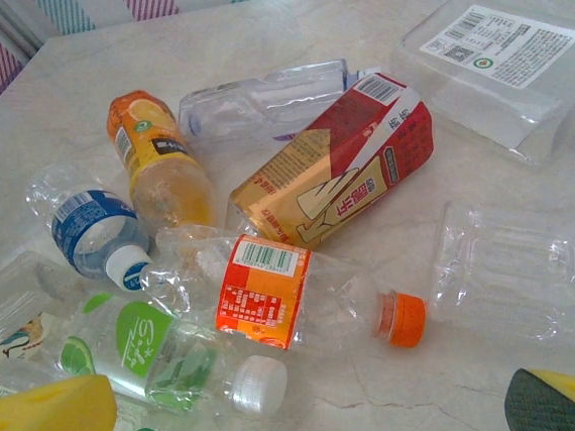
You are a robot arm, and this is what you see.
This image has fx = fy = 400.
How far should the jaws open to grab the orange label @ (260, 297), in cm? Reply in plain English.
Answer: To grasp the orange label @ (260, 297), the gripper must open about 4.1cm.
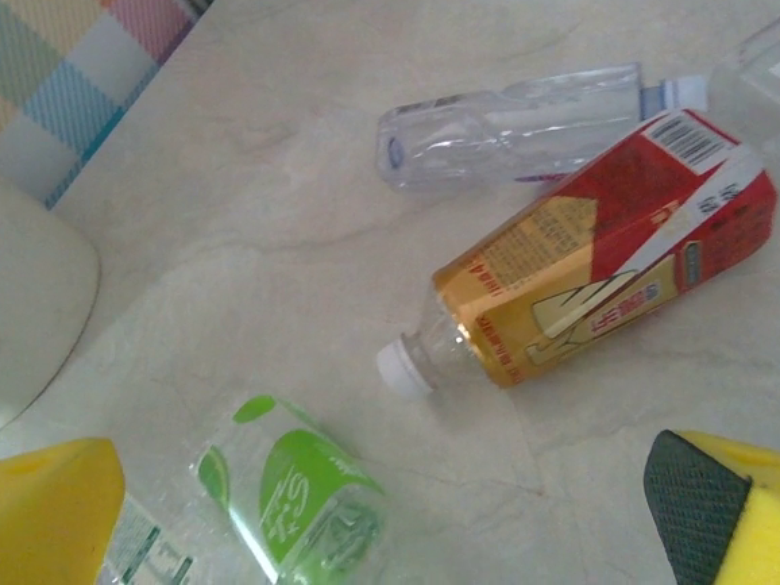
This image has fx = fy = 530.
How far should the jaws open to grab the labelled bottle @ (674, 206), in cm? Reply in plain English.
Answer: To grasp the labelled bottle @ (674, 206), the gripper must open about 6.7cm.
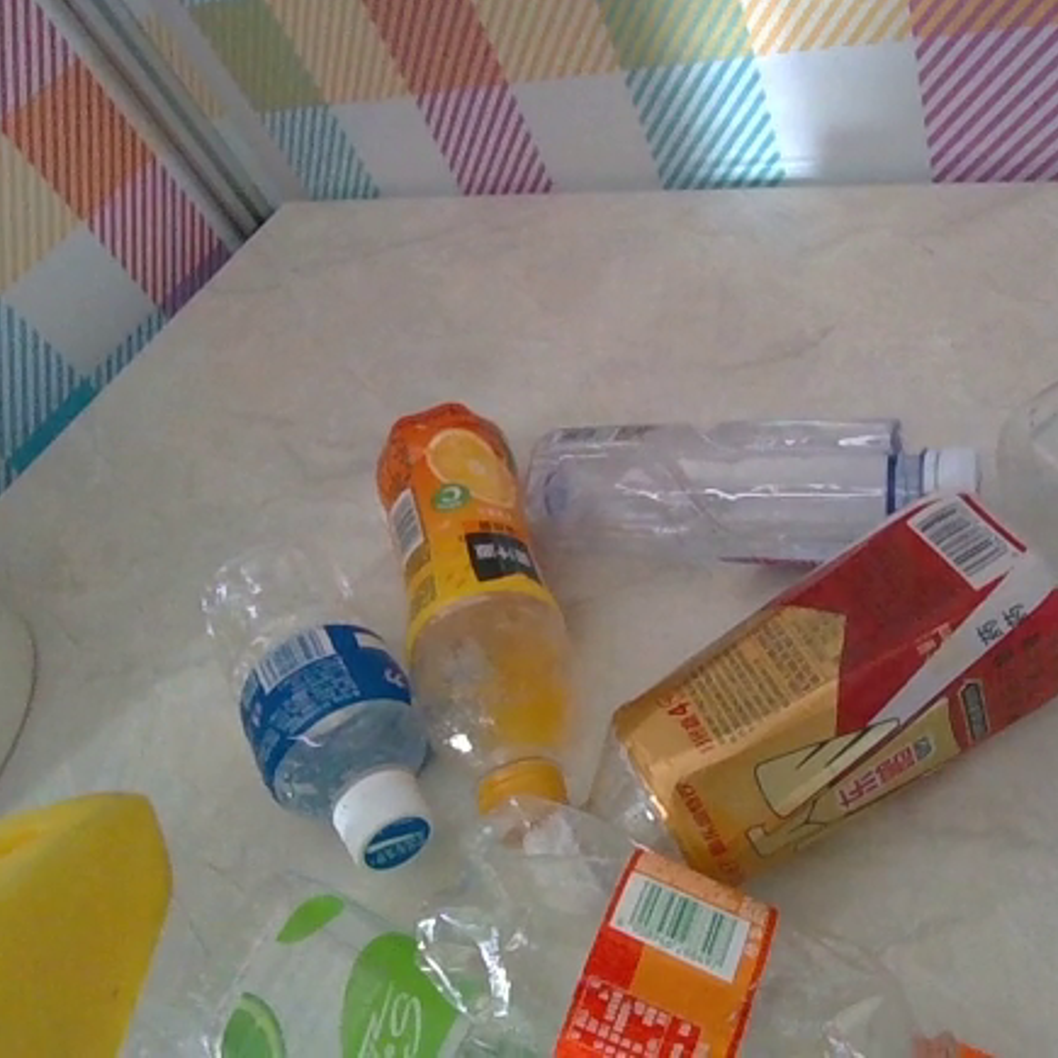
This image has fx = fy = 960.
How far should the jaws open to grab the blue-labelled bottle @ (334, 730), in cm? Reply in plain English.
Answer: To grasp the blue-labelled bottle @ (334, 730), the gripper must open about 6.2cm.
